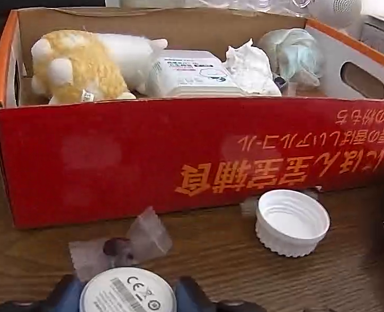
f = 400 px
In this photo, of the red cardboard box at (x=184, y=162) and the fuzzy yellow-and-white plush toy at (x=86, y=72), the more distant one is the fuzzy yellow-and-white plush toy.
Depth-wise, of pixel (x=174, y=217) and pixel (x=155, y=111), the nearer is pixel (x=155, y=111).
Comparing the soft white wipes pack at (x=192, y=78) and the ribbed white screw cap at (x=292, y=223), the more distant object is the soft white wipes pack.
Pixel (x=231, y=296) lies at roughly 7 inches from the camera.
Measured point to point, the red cardboard box at (x=184, y=162) and the fuzzy yellow-and-white plush toy at (x=86, y=72) are 4 inches apart.
The estimated depth of pixel (x=291, y=246) from the camera is 8 inches.
Pixel (x=201, y=65) has a depth from the camera of 12 inches.
